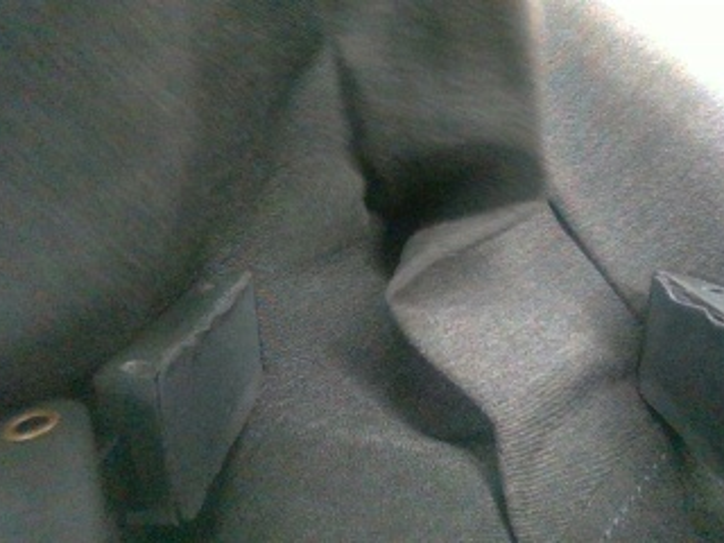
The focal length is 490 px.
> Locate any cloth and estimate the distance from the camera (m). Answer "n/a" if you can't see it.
(471,374), 0.093 metres
